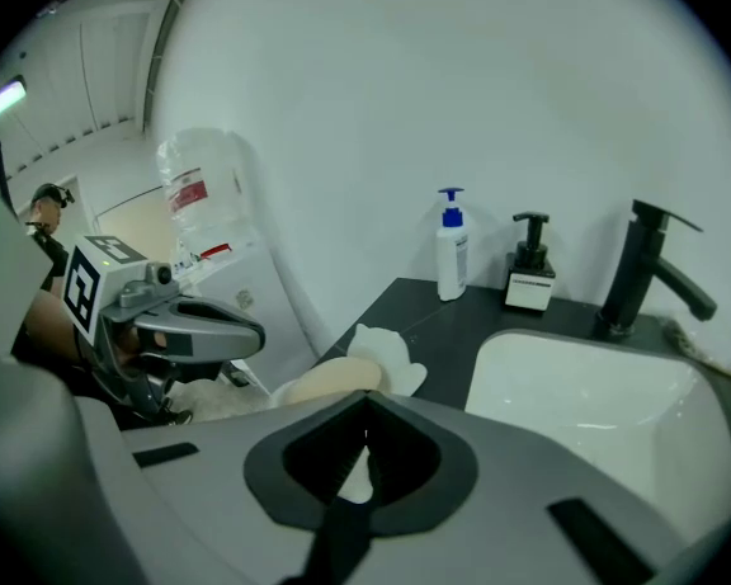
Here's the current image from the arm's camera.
### What's the camera's distance to the blue-topped pump bottle near [451, 251]?
About 26.4 centimetres.

### From the camera, how far is the black counter near [458, 333]?
About 24.1 centimetres.

### Point [366, 220]: more than 90 centimetres from the lens or not? Yes or no?
No.

### Is the camera closer to the black dispenser near [529, 276] than to the dish near [382, 354]? Yes or no?
No.

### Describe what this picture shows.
A grey gripper is held in front of a dark countertop with a white sink, a black tap and two pump bottles, while another gripper with a black-and-white marker cube and a person are visible on the left.

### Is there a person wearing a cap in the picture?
Yes, a person in a dark cap is at the left side.

